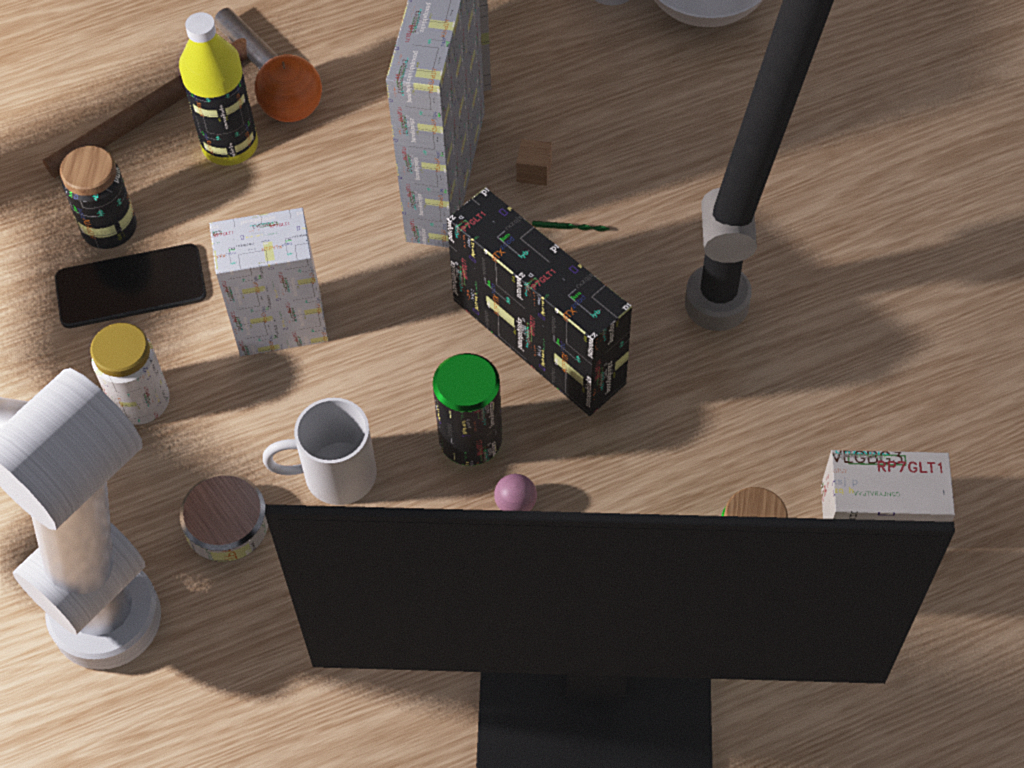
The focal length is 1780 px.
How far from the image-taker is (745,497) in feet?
5.376

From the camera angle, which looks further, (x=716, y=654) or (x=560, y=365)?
(x=560, y=365)

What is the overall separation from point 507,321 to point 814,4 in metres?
0.516

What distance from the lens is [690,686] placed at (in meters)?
1.692

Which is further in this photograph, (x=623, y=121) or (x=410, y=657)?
(x=623, y=121)

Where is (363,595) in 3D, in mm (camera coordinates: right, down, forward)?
(-122, 174, 1460)

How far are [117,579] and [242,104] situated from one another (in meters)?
0.591

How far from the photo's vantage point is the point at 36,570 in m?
1.601

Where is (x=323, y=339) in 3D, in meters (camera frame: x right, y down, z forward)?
(-0.201, -0.047, 1.898)

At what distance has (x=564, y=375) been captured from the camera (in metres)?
1.831

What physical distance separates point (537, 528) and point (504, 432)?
20.12 inches

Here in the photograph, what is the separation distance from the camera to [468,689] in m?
1.705

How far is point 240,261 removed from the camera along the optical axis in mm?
1765

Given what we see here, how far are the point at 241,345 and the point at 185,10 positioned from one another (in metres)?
0.499

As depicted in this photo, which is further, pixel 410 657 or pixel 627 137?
pixel 627 137

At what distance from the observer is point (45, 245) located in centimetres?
197.3

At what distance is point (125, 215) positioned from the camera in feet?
6.357

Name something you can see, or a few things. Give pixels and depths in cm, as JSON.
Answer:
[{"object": "box", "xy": [435, 112], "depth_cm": 175.8}]
